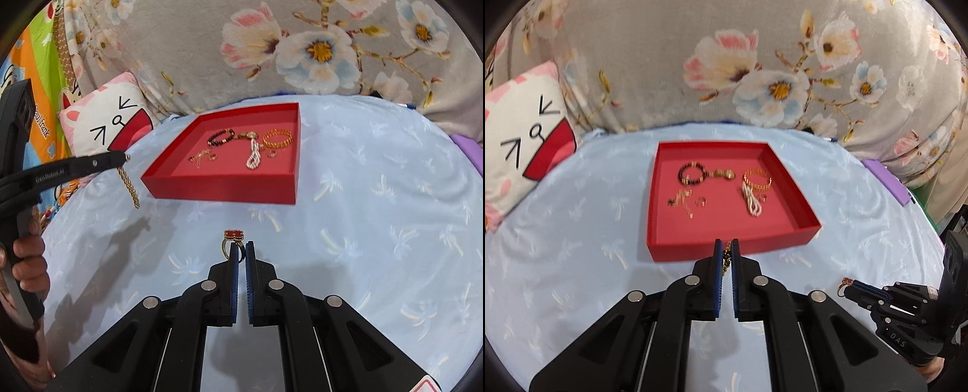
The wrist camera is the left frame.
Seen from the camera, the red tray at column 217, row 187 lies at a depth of 23.9 centimetres.
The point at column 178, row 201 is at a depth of 28.3 centimetres.
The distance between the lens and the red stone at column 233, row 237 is 13.2 centimetres.
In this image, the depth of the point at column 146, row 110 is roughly 55.5 centimetres.
